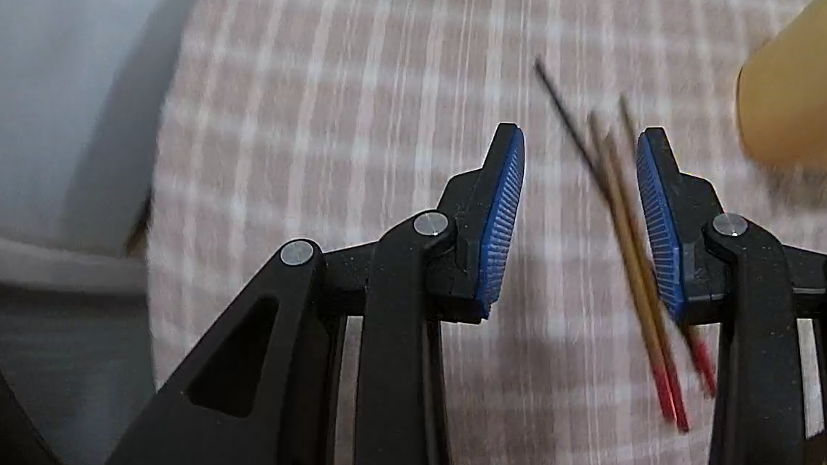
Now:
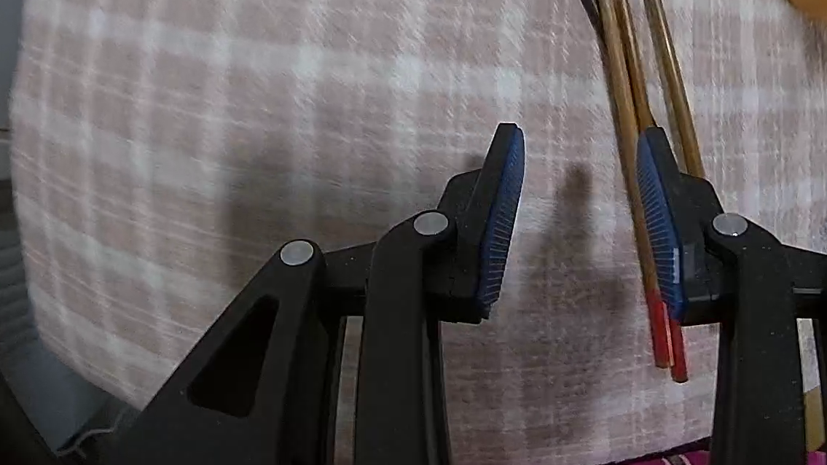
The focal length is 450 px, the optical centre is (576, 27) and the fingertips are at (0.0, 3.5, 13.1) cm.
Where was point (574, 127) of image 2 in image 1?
[596, 271]
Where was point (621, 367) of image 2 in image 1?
[635, 424]
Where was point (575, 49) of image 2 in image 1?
[595, 221]
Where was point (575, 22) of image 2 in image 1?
[594, 203]
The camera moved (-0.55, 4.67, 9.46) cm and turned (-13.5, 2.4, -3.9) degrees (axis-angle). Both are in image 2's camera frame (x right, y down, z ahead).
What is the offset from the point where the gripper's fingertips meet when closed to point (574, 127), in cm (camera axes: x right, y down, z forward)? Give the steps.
Match in image 1: (596, 271)
Lens distortion: too large to triangulate
Depth ≈ 17.6 cm
Right of the camera = (x - centre x) × depth / focal length = (574 - 576) × 17.6 / 450 = -0.1 cm
Down from the camera = (y - centre y) × depth / focal length = (127 - 27) × 17.6 / 450 = 3.9 cm
From the fingertips = (right, down, depth) - fingertips = (-0.1, 3.9, 17.6) - (0.0, 3.5, 13.1) = (-0.1, 0.4, 4.5) cm
Between the fingers? no
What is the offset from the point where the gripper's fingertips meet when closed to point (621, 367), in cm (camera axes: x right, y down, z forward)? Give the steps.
Match in image 1: (635, 424)
Lens distortion: too large to triangulate
Depth ≈ 15.8 cm
Right of the camera ≈ 2.0 cm
Down from the camera ≈ 15.2 cm
From the fingertips = (right, down, depth) - fingertips = (2.0, 15.2, 15.8) - (0.0, 3.5, 13.1) = (2.0, 11.7, 2.7) cm
Between the fingers? no
